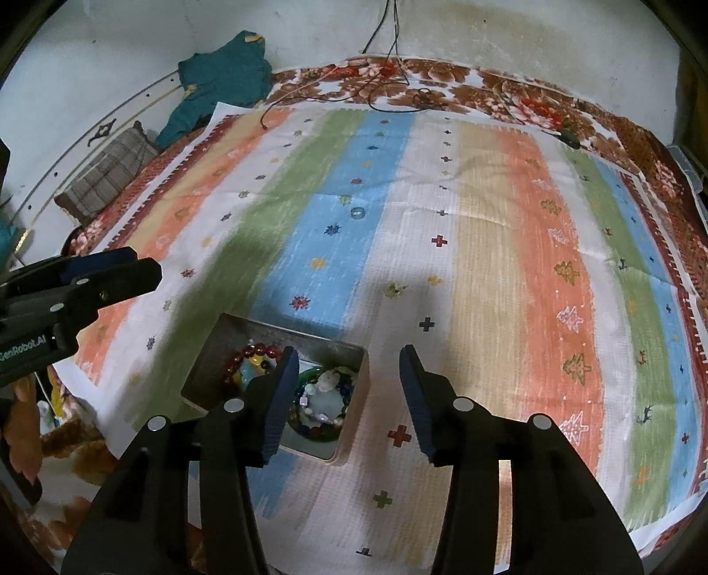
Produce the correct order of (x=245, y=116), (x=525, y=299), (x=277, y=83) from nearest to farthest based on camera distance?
(x=525, y=299) < (x=245, y=116) < (x=277, y=83)

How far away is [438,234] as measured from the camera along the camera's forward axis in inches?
13.18

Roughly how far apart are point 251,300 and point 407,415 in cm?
21.6

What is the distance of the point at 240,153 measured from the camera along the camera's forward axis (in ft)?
1.750

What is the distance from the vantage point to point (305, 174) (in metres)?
0.449

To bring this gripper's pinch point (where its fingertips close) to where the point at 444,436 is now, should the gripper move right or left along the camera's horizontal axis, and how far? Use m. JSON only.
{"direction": "right", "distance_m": 0.025}

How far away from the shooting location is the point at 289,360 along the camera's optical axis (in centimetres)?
10.7

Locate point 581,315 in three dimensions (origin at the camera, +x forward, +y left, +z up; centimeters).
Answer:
(25.2, -28.6, -3.3)

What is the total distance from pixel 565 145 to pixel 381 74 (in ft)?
2.048

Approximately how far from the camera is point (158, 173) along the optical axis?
57.7cm

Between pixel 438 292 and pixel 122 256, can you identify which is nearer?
pixel 122 256

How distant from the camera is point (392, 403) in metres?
0.227

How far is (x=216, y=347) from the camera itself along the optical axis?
0.745 ft

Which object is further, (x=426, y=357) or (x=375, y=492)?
(x=426, y=357)

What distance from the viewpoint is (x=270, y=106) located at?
68.0 centimetres

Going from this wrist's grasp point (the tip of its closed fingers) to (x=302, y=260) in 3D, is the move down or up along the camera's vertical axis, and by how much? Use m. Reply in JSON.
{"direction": "up", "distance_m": 0.072}

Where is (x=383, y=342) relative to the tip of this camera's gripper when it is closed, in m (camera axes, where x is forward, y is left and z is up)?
(0.139, -0.029, -0.017)

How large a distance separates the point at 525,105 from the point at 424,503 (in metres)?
0.934

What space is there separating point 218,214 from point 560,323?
52.9 cm

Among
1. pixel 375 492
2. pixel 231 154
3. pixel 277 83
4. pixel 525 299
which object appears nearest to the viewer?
pixel 375 492

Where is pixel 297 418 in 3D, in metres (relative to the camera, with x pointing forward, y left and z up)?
(0.230, 0.053, -0.120)

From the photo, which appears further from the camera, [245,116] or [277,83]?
[277,83]

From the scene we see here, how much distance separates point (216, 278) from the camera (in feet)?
1.091

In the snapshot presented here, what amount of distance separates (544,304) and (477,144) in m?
0.376

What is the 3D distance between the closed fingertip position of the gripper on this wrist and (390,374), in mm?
129

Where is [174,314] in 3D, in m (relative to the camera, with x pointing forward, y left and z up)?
(0.304, 0.237, -0.033)

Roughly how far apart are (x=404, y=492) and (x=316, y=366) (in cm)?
14.7
